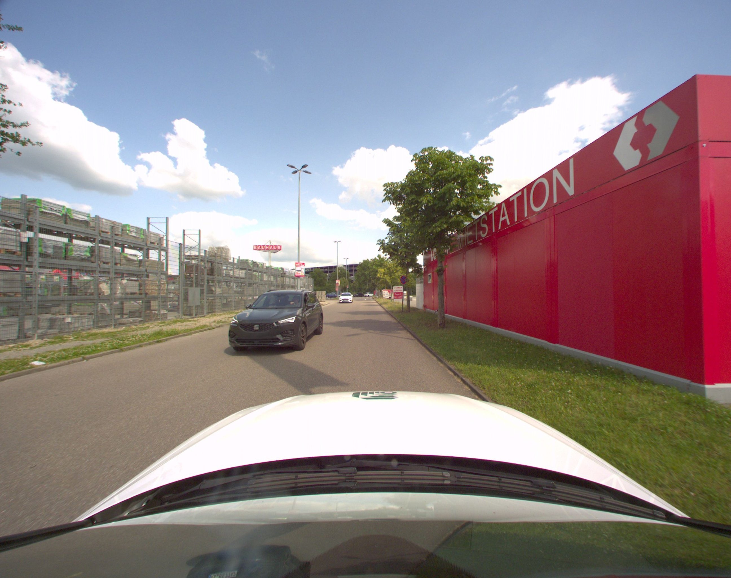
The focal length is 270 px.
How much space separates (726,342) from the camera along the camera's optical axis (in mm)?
3125

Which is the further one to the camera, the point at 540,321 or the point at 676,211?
the point at 540,321

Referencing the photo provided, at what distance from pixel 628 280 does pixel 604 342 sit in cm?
103

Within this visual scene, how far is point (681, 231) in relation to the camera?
3.22 meters

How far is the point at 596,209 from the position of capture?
4407 mm

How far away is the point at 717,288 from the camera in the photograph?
3126 millimetres

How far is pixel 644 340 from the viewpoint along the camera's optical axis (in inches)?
144

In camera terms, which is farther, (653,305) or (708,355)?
(653,305)

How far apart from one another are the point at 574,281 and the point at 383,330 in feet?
23.2

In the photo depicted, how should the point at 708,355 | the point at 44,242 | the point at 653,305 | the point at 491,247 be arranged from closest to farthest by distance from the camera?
the point at 708,355 < the point at 653,305 < the point at 491,247 < the point at 44,242

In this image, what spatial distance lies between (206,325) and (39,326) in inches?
198

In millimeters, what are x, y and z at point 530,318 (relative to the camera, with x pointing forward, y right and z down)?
(6223, 3631, 706)

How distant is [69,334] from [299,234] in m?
16.3

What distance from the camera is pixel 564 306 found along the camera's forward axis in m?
5.15

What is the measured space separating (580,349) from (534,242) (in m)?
2.44

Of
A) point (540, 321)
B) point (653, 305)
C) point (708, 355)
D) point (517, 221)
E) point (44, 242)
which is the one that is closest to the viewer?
point (708, 355)

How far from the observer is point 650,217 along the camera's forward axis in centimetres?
357

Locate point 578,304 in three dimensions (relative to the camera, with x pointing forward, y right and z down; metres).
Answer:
(4.82, 3.66, 0.29)

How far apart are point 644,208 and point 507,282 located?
366 centimetres

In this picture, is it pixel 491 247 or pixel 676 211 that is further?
pixel 491 247

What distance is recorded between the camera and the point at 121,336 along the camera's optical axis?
949 cm

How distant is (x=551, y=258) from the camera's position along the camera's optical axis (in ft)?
18.0

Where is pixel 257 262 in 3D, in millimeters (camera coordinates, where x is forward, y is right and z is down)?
(27232, -11253, -2401)
